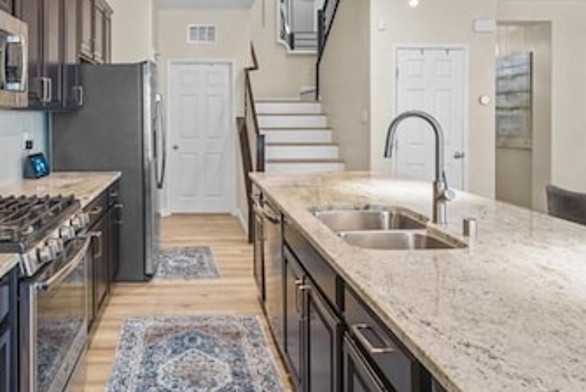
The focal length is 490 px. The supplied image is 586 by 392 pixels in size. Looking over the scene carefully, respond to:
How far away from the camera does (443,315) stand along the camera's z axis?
1191 mm

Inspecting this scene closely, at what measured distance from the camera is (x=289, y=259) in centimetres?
243

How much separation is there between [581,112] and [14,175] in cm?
665

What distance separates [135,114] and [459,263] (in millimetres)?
2806

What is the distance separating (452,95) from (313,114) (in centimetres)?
194

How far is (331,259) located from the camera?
5.36 ft

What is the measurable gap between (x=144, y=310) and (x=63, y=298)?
1488 mm

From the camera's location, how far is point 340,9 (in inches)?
251

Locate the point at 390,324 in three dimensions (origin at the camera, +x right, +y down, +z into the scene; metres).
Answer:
(0.20, 0.27, 1.19)

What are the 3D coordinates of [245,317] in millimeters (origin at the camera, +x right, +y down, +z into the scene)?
(-341, 793, 3397)

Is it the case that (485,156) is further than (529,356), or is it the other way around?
(485,156)

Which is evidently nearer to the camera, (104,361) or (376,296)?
(376,296)

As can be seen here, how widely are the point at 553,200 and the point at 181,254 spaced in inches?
120

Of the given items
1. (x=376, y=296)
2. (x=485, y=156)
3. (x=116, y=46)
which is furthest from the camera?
(x=485, y=156)

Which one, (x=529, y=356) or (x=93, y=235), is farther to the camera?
(x=93, y=235)

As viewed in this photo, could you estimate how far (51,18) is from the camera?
106 inches

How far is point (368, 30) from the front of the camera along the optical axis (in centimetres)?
547

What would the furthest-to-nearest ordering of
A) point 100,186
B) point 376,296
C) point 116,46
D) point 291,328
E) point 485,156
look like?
point 485,156, point 116,46, point 100,186, point 291,328, point 376,296

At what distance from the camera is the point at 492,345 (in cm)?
105

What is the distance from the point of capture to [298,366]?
7.58 feet

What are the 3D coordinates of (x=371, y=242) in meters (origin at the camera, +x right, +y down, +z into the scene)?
(0.31, 0.18, 2.22)

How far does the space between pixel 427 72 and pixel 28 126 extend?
13.8ft

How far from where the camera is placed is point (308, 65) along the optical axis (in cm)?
827
